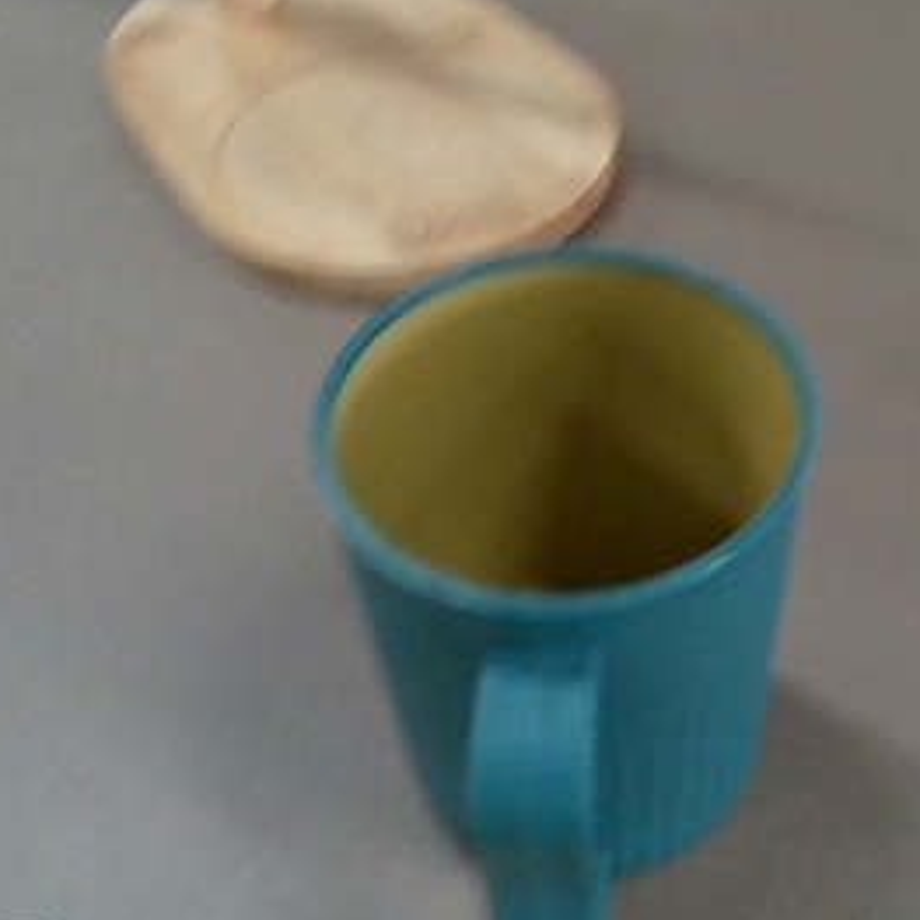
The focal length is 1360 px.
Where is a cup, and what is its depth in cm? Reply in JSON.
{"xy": [561, 442], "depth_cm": 27.8}
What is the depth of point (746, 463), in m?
0.25
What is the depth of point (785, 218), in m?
0.41
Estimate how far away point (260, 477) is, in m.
0.35
